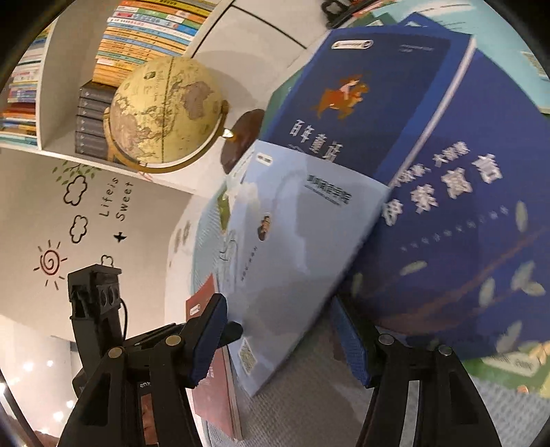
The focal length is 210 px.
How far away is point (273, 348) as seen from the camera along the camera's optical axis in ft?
0.553

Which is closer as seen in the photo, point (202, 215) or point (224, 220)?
point (224, 220)

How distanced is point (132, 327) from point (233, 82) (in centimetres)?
150.4

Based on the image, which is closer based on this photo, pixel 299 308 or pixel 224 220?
pixel 299 308

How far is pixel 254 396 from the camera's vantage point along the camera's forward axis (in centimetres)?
17.5

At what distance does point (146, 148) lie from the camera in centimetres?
24.8

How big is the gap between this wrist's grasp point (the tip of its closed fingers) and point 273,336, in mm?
60

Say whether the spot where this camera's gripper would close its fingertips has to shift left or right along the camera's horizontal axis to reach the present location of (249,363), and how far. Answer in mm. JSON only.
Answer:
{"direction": "left", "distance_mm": 30}

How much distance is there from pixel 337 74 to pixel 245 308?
0.240 meters

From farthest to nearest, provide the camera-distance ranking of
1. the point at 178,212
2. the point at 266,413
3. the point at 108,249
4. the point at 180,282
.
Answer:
the point at 178,212
the point at 108,249
the point at 180,282
the point at 266,413

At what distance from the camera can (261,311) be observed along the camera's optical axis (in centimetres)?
18.7

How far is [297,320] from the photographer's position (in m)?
0.153

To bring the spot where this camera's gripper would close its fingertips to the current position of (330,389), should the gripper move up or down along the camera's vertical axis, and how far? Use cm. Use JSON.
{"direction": "down", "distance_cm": 6.2}

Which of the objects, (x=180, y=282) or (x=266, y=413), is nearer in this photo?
(x=266, y=413)

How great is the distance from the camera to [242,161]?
0.929 feet

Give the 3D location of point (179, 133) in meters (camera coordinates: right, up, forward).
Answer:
(-0.140, 0.157, 0.254)

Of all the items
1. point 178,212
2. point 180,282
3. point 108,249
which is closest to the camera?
point 180,282

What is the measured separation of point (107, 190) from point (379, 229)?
2.086 meters

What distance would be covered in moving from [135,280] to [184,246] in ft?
3.652

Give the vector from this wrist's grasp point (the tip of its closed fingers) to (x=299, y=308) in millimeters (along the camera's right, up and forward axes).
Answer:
(16, -13, 24)

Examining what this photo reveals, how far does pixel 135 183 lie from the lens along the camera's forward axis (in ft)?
5.319

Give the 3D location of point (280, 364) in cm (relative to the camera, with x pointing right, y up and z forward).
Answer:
(0.3, -10.3, 15.9)

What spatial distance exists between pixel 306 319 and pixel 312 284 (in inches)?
1.05

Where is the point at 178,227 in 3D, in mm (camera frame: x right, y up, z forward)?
(-346, 53, 692)

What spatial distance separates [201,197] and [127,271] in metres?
1.249

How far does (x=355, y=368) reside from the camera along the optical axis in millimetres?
77

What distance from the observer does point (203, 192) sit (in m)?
0.499
